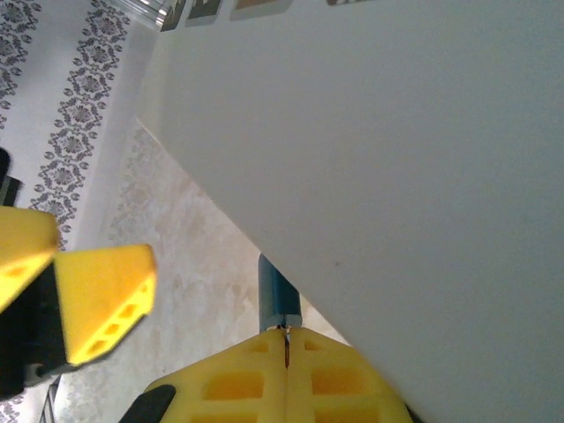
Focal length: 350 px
Query: What is the Euclidean distance between the padlock at (x=278, y=290) and the key at (x=287, y=339) (inches)? Just the number.
Result: 0.6
Query: From this vantage point, how far off is the spot at pixel (x=336, y=166) (inches)? Just the number.
Result: 2.5
Query: Find the depth of the padlock at (x=278, y=290). Answer in inches. Just the number.
Result: 3.7
